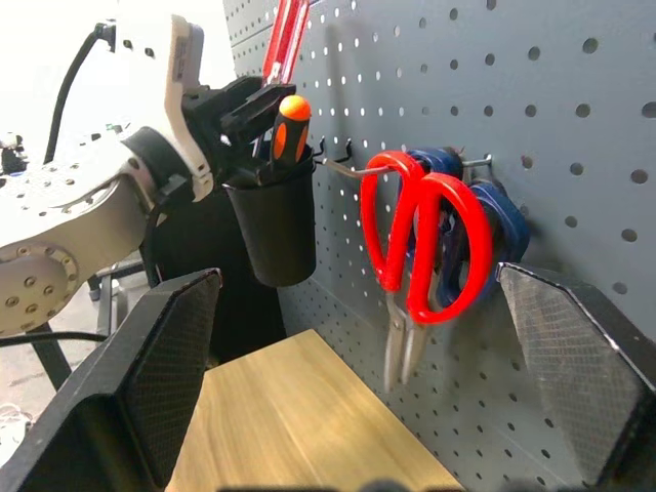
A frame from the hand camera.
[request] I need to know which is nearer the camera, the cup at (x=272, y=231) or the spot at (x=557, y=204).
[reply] the spot at (x=557, y=204)
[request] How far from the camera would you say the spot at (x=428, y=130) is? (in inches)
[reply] approximately 9.9 in
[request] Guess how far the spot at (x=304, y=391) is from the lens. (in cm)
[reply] approximately 47.9 cm
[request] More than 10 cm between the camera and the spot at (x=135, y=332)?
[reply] nope
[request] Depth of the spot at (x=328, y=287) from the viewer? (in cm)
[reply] approximately 50.8 cm
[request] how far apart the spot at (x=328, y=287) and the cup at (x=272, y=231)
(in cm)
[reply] approximately 20.2 cm
